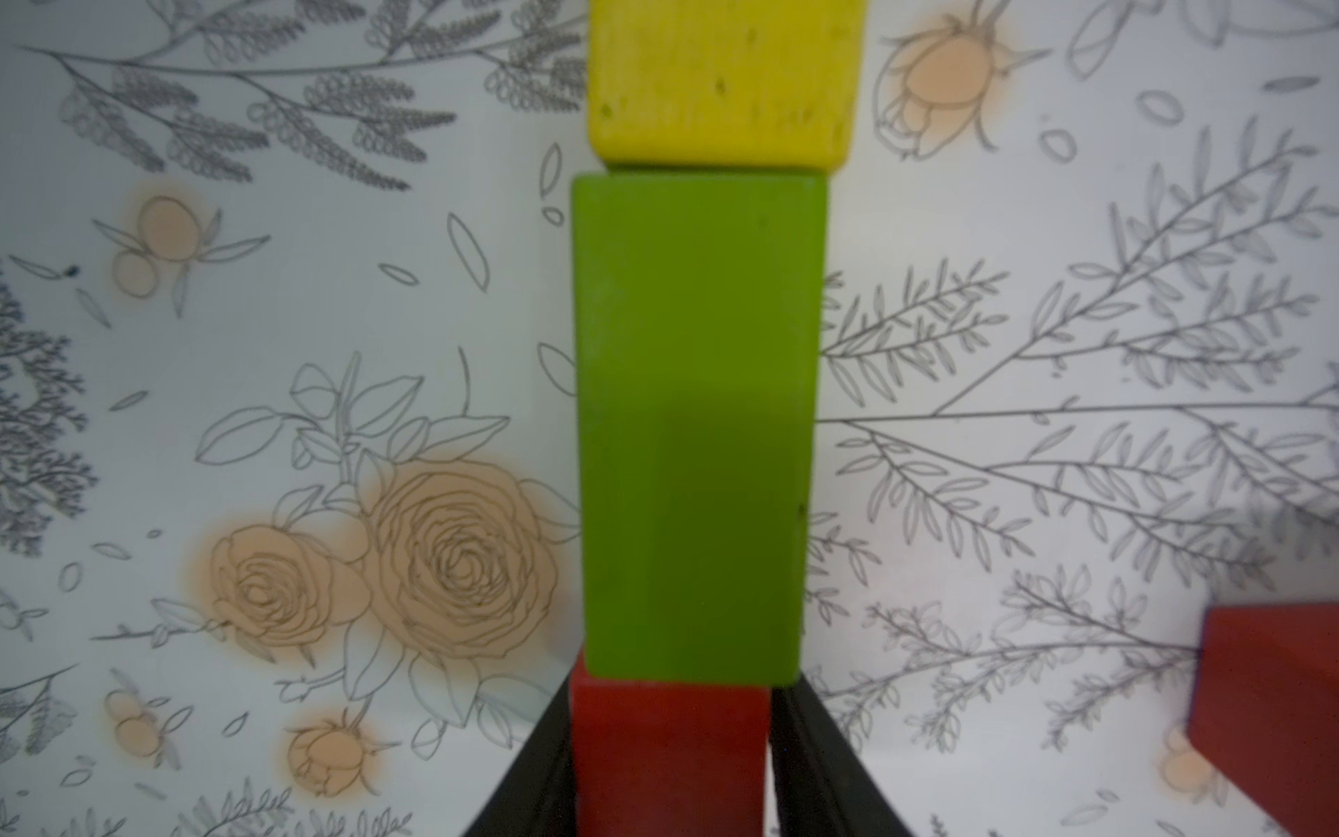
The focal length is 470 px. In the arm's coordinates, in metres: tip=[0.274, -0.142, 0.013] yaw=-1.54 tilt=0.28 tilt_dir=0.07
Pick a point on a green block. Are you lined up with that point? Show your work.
Green block: pixel (699, 248)
Going straight down, the gripper lands at: (677, 681)
Gap right in the picture ≈ 0.003 m
Gap up in the picture ≈ 0.075 m
Picture right, in the arm's axes = (cos(yaw), sin(yaw)) = (cos(-1.54), sin(-1.54)) = (0.031, -1.000)
Picture up, in the arm's axes = (-sin(yaw), cos(yaw)) = (1.000, 0.031)
Move = gap right · picture right + gap up · picture up = 0.003 · (0.031, -1.000) + 0.075 · (1.000, 0.031) = (0.075, -0.001) m
New position = tip + move = (0.274, -0.142) + (0.075, -0.001) = (0.349, -0.143) m
Distance to move = √(0.075² + (-0.001)²) = 0.075 m
Lined up (within 0.02 m)? 0.075 ≥ 0.02, so no
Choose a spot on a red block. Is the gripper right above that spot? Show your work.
Red block: pixel (667, 742)
Going straight down, the gripper lands at: (677, 681)
Gap right in the picture ≈ -0.002 m
Gap up in the picture ≈ 0.007 m (as if seen from straight overhead; perspective puts the point's pixel below the landing spot)
Picture right, in the arm's axes = (cos(yaw), sin(yaw)) = (cos(-1.54), sin(-1.54)) = (0.031, -1.000)
Picture up, in the arm's axes = (-sin(yaw), cos(yaw)) = (1.000, 0.031)
Move = gap right · picture right + gap up · picture up = -0.002 · (0.031, -1.000) + 0.007 · (1.000, 0.031) = (0.007, 0.002) m
New position = tip + move = (0.274, -0.142) + (0.007, 0.002) = (0.281, -0.140) m
Distance to move = √(0.007² + 0.002²) = 0.007 m
Lined up (within 0.02 m)? 0.007 < 0.02, so yes
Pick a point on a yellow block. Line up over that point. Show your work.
Yellow block: pixel (722, 82)
Going straight down, the gripper lands at: (677, 681)
Gap right in the picture ≈ 0.005 m
Gap up in the picture ≈ 0.091 m
Picture right, in the arm's axes = (cos(yaw), sin(yaw)) = (cos(-1.54), sin(-1.54)) = (0.031, -1.000)
Picture up, in the arm's axes = (-sin(yaw), cos(yaw)) = (1.000, 0.031)
Move = gap right · picture right + gap up · picture up = 0.005 · (0.031, -1.000) + 0.091 · (1.000, 0.031) = (0.091, -0.002) m
New position = tip + move = (0.274, -0.142) + (0.091, -0.002) = (0.365, -0.144) m
Distance to move = √(0.091² + (-0.002)²) = 0.091 m
Lined up before moving (within 0.02 m)? 0.091 ≥ 0.02, so no
